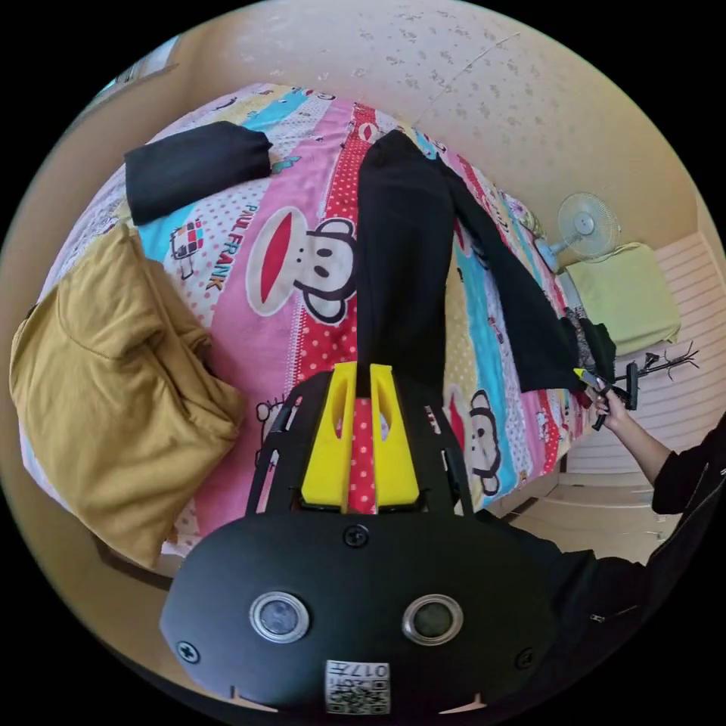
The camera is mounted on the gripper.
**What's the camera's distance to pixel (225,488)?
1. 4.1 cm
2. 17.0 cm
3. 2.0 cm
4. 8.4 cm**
2

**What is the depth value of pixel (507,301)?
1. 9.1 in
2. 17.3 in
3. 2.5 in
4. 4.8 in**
2

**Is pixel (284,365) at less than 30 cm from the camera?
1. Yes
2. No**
1

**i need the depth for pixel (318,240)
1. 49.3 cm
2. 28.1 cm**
2

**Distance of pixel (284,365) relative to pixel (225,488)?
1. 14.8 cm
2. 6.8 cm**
1

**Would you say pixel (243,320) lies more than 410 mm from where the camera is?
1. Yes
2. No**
2

